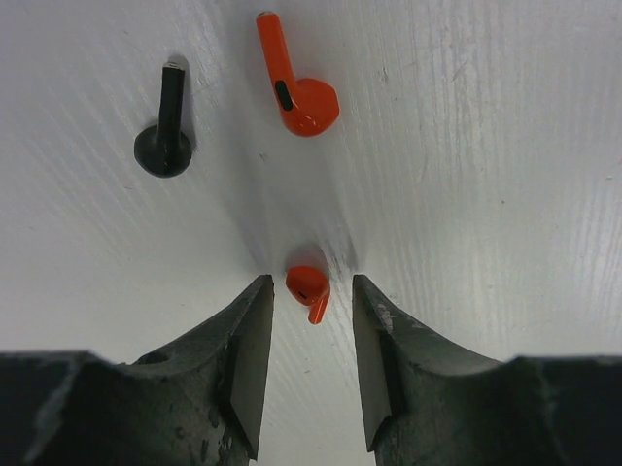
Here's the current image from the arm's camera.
<question>Please say whether the black earbud at (162, 150) appears left or right of the red earbud at (307, 283) in the photo.
Options: left | right</question>
<answer>left</answer>
<question>In the wrist camera image, which vertical direction is the red earbud at (307, 283) from the black earbud at (162, 150)? Reply with down or up.
Options: down | up</question>
<answer>down</answer>
<question>Assess: is the red earbud at (307, 283) too wide for a finger spread of 3 centimetres?
Options: No | Yes</question>
<answer>No</answer>
